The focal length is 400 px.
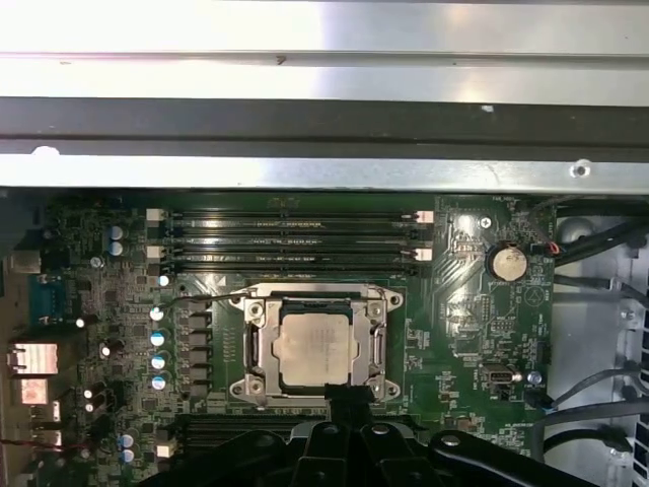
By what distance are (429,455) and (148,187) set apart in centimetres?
9.9

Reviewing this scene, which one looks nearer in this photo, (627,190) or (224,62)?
(627,190)

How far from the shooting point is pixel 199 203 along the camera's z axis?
9.28 inches

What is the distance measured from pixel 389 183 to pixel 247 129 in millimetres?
33

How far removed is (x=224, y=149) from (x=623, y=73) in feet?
0.94

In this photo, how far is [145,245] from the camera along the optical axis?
0.775 feet

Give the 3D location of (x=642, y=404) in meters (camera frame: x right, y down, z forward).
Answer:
(0.146, 0.071, 0.182)

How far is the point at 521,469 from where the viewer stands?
0.319 feet

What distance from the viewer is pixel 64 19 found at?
0.25 meters

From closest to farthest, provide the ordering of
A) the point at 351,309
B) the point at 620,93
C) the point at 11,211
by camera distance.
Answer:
the point at 11,211, the point at 351,309, the point at 620,93

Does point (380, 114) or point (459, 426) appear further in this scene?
point (459, 426)

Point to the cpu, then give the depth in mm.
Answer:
(315, 350), 236 mm

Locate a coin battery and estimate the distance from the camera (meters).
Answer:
[506, 263], 0.236 meters

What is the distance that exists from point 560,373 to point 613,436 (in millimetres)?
51

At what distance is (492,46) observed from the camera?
10.04 inches

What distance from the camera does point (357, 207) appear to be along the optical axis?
237mm

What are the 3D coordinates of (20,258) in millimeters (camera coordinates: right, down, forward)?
(-162, 5, 211)

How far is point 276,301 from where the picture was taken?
0.768 ft

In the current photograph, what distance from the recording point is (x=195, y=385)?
239 millimetres
